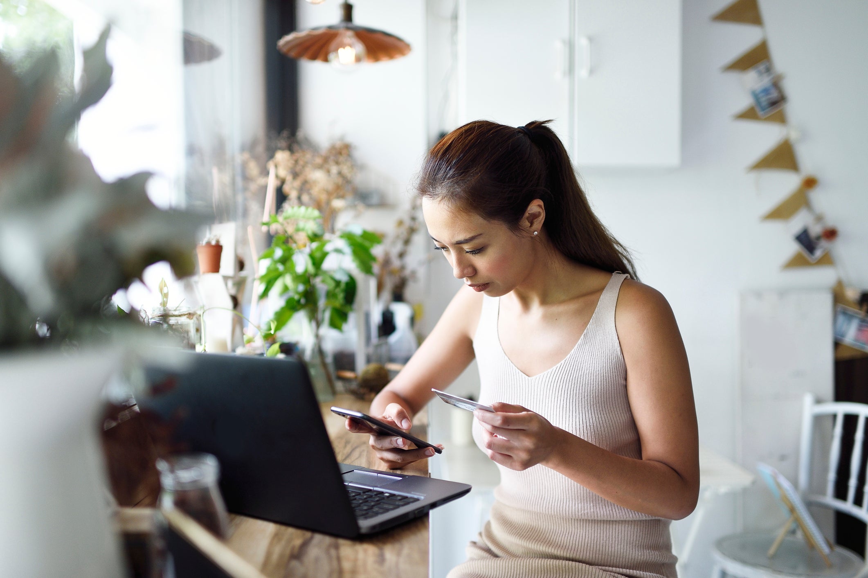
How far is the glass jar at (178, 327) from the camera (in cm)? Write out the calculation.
Edges: (152, 310), (200, 341)
Actual size ≈ 10.4 cm
Apparent size = √((200 − 152)² + (341 − 310)²) = 57 px
Focal length ≈ 620 px
Distance from the camera = focal length × actual size / apparent size = 620 × 10.4 / 57 = 113.1 cm
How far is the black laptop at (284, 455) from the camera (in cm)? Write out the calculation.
Edges: (145, 368), (468, 490)
Actual size ≈ 38.5 cm
Apparent size = √((468 − 145)² + (490 − 368)²) = 345 px
Distance from the camera = focal length × actual size / apparent size = 620 × 38.5 / 345 = 69.2 cm
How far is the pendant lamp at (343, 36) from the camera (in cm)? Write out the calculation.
Edges: (282, 36), (408, 53)
Actual size ≈ 37.2 cm
Apparent size = √((408 − 282)² + (53 − 36)²) = 127 px
Distance from the camera = focal length × actual size / apparent size = 620 × 37.2 / 127 = 181.6 cm
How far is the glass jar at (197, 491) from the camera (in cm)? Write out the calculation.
Edges: (214, 455), (215, 535)
Actual size ≈ 5.9 cm
Apparent size = √((215 − 214)² + (535 − 455)²) = 80 px
Distance from the camera = focal length × actual size / apparent size = 620 × 5.9 / 80 = 45.7 cm
